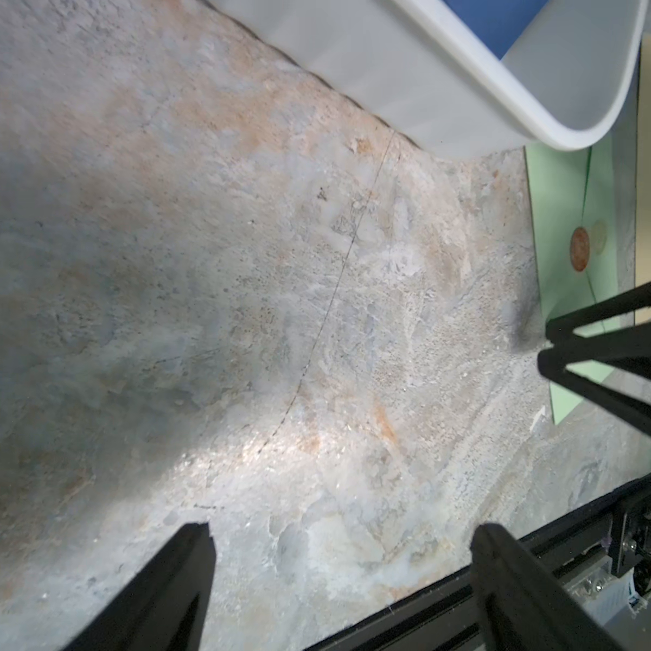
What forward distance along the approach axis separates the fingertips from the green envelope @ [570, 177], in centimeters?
About 20.2 centimetres
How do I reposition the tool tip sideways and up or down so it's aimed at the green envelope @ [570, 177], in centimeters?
Right by 15.6 centimetres, then up by 6.4 centimetres
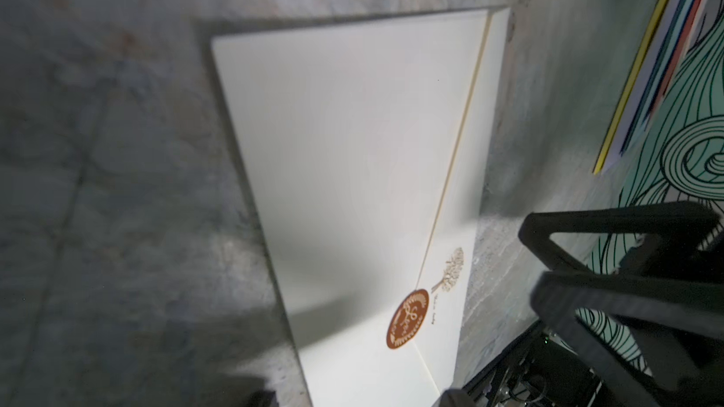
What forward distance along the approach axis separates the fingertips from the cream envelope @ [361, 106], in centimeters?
About 2.5 centimetres
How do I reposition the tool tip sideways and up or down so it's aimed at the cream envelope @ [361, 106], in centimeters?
Right by 0.1 centimetres, then up by 8.1 centimetres
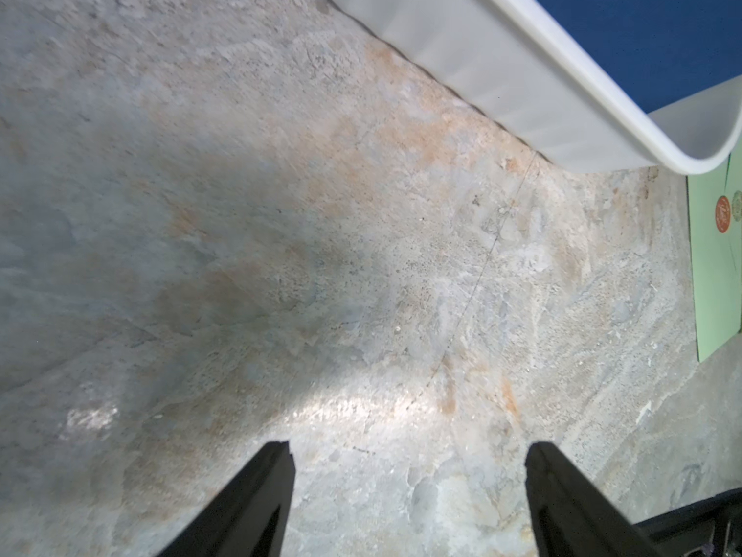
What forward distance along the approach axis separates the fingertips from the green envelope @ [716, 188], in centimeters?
About 21.0 centimetres
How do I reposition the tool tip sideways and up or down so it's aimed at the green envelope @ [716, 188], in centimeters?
Right by 25.7 centimetres, then up by 2.1 centimetres
